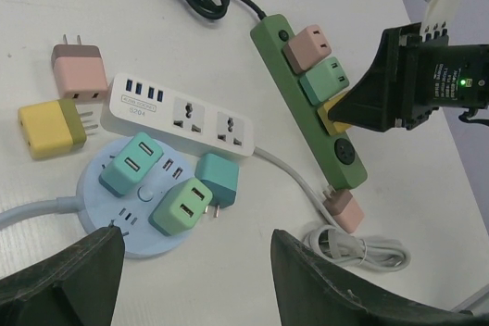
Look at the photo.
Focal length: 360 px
Query: Where would you grab the green power strip, its left or right side, to pull it in toward the middle of the image?
Result: left
Query: Suppose the yellow plug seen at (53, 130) slid a tiny bit left within the picture. Would its on-screen distance from the green power strip grow?
Result: yes
Query: With pixel x increasing to the right, is the image centre's x minus the yellow plug's x-coordinate positive or negative?
Result: positive
Query: Is it correct to say that the green power strip sits farther from the camera than the yellow plug?
Result: yes
